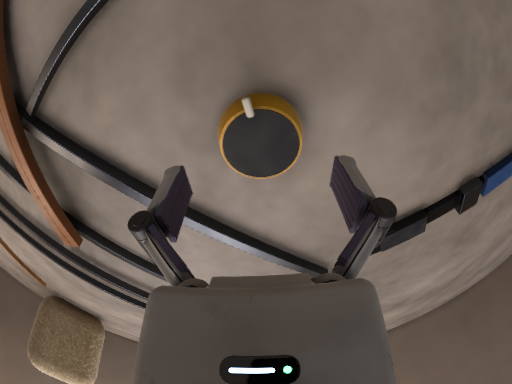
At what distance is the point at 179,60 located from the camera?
0.145m

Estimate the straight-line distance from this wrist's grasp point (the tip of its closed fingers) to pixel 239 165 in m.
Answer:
0.055

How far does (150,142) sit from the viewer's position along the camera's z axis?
0.643ft

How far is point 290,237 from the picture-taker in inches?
11.79

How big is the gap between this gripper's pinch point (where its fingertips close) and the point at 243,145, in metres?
0.048

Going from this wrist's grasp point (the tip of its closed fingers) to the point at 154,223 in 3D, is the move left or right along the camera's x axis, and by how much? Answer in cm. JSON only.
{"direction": "left", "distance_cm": 5.4}

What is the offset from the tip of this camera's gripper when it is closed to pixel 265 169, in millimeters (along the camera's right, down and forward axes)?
(6, -9, 53)

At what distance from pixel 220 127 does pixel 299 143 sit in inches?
2.71

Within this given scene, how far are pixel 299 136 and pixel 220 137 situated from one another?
0.066m

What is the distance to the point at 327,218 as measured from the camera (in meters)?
0.273

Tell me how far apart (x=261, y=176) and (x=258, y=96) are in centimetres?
7.2

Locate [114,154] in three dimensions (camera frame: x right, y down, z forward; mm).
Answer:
(-164, -43, 203)

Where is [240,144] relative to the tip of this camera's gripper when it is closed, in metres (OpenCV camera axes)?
(-0.015, -0.028, 0.036)

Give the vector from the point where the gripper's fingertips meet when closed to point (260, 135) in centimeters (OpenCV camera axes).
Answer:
(0.1, -3.4, 3.1)

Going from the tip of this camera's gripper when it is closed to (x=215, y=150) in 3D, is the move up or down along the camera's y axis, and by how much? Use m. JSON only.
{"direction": "up", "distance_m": 0.030}

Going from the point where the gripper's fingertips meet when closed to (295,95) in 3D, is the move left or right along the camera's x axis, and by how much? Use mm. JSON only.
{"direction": "right", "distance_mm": 32}

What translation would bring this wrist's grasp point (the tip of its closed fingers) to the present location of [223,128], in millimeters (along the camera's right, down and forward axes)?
(-29, -40, 29)

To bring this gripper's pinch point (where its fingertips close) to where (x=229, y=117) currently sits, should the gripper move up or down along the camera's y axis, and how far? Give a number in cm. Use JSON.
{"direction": "up", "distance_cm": 4.8}

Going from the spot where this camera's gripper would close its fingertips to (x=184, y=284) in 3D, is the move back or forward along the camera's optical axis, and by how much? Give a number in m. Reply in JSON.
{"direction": "back", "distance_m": 0.067}

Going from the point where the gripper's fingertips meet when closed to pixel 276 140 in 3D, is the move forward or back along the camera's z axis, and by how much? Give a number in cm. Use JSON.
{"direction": "forward", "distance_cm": 3.4}
